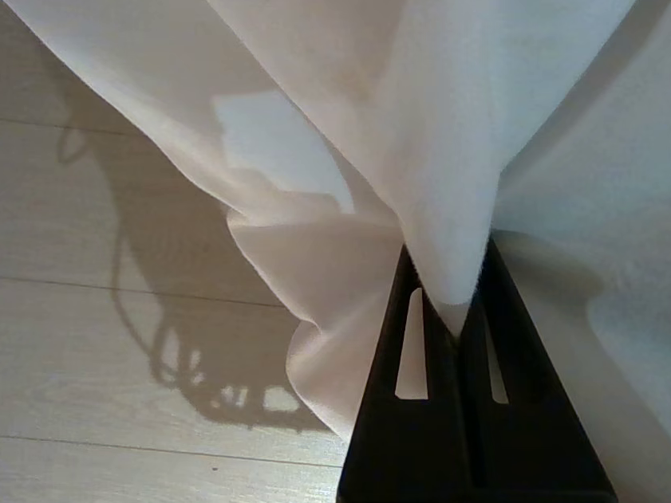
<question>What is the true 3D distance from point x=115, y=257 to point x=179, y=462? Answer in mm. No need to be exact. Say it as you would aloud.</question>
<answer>two hundred seventy-two millimetres</answer>
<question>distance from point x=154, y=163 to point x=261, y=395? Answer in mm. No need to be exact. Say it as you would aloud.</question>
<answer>three hundred seventeen millimetres</answer>
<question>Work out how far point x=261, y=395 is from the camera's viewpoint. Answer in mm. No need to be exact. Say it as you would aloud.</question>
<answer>six hundred seventy-one millimetres</answer>
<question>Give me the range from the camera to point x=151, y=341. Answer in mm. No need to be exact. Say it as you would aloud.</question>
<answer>six hundred eighty-one millimetres</answer>
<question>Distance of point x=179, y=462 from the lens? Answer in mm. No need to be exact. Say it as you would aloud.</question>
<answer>six hundred eighty-six millimetres</answer>
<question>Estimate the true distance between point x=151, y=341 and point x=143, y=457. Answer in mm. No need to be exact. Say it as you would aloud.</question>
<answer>one hundred fifty-two millimetres</answer>
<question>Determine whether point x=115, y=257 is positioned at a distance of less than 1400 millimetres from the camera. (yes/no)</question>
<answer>yes</answer>
